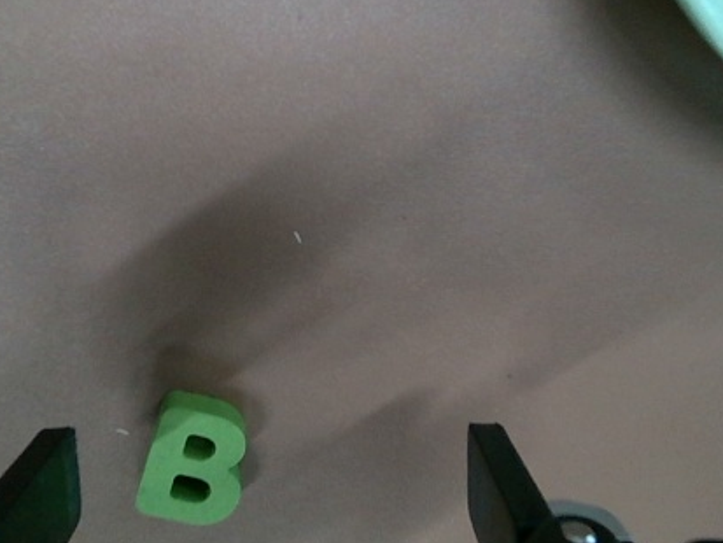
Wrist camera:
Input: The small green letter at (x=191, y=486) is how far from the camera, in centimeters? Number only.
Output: 17.1
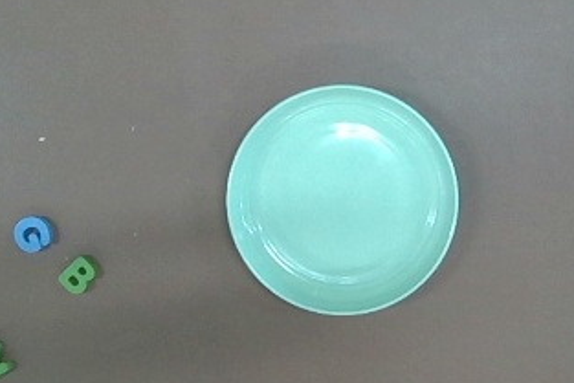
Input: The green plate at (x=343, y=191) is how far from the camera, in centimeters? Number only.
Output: 62.6
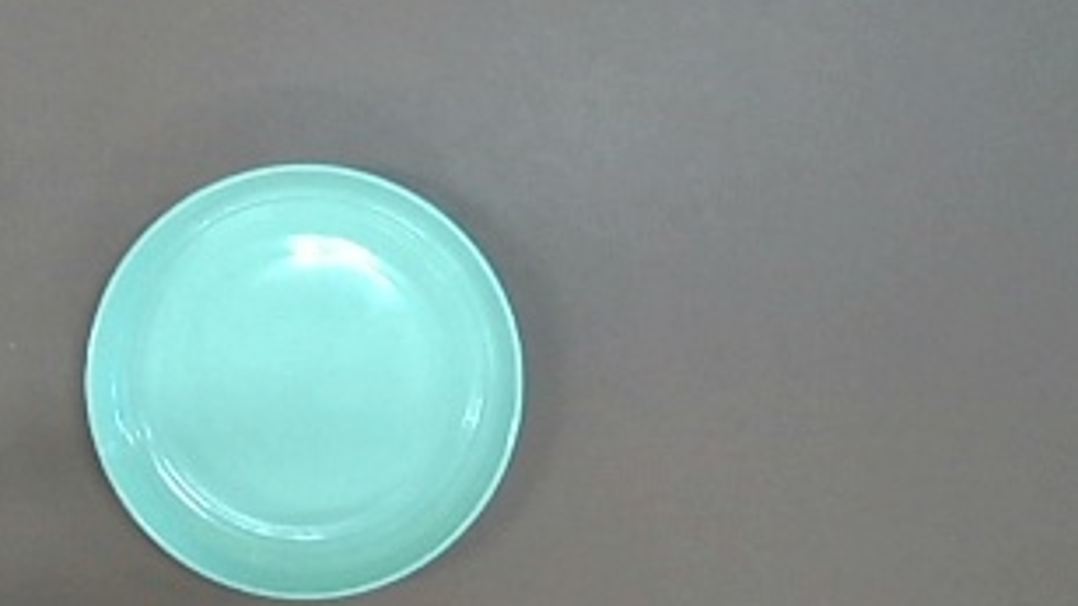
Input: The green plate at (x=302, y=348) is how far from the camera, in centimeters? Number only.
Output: 63.4
